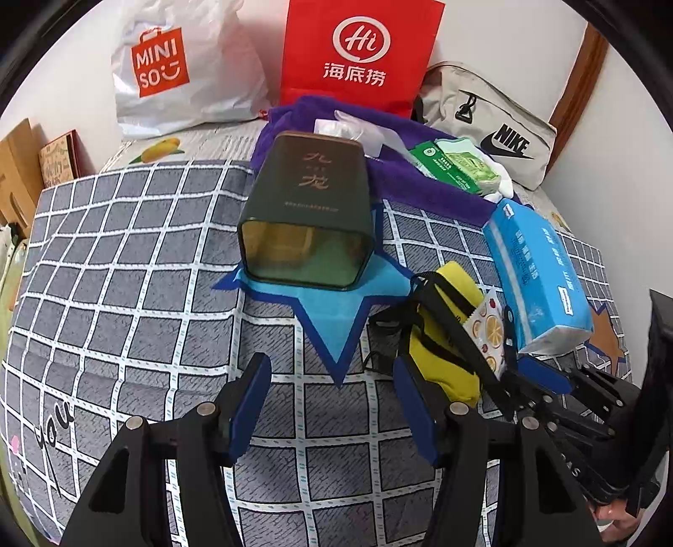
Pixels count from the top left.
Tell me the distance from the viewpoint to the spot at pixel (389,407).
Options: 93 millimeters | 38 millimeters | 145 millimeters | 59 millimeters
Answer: 145 millimeters
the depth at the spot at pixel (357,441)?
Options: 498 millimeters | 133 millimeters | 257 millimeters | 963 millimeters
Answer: 133 millimeters
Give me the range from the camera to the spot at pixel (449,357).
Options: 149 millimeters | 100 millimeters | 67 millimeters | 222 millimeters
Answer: 149 millimeters
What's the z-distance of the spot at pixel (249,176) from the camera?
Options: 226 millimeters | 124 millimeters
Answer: 226 millimeters
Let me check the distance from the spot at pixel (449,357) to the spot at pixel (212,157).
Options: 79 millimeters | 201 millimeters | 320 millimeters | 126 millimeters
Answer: 320 millimeters
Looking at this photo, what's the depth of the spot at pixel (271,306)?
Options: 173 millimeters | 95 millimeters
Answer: 173 millimeters
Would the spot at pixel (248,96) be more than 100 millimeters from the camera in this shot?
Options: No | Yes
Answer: Yes
